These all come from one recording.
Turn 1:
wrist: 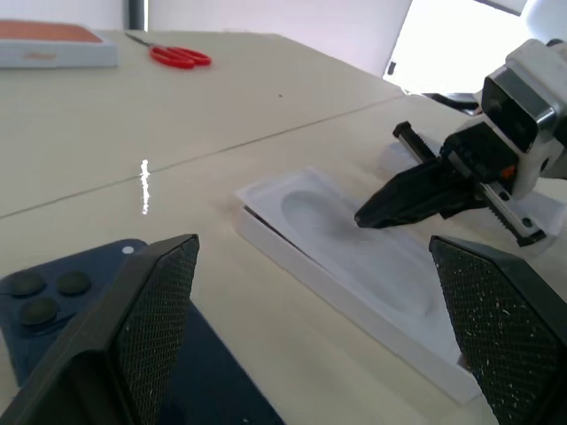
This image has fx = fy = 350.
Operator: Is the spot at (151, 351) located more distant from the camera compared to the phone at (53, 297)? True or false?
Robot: False
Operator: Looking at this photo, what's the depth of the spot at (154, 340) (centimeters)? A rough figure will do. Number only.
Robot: 7
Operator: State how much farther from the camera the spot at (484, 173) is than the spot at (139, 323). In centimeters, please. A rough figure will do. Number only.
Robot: 15
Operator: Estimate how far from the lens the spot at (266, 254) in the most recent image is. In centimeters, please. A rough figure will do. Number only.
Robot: 23
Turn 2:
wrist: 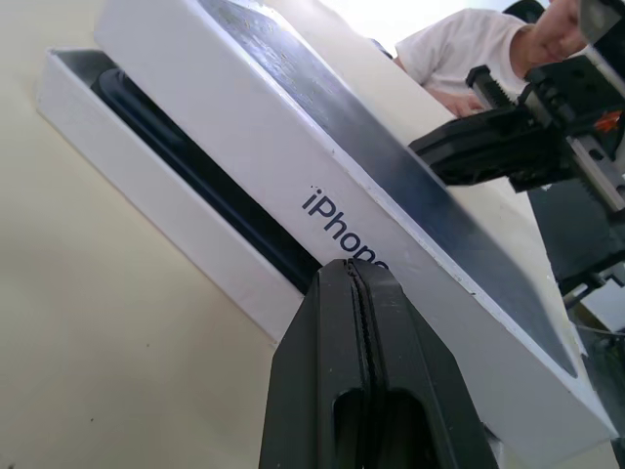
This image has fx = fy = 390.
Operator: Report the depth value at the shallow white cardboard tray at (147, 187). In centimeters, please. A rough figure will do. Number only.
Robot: 12
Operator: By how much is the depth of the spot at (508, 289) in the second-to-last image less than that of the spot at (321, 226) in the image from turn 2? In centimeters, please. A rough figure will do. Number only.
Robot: 3
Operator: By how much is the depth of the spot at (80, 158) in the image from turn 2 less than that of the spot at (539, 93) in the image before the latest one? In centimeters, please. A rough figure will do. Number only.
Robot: 5
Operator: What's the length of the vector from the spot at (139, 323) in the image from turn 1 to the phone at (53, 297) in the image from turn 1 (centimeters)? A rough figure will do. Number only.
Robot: 13
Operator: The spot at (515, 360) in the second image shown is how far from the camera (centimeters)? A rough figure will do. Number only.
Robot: 10
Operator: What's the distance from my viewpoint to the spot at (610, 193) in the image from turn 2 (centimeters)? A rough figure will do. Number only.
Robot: 15
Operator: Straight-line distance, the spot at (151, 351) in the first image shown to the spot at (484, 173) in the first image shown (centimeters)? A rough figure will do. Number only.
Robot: 21
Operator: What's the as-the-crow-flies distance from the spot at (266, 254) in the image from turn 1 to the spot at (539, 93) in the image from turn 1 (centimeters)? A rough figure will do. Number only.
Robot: 18
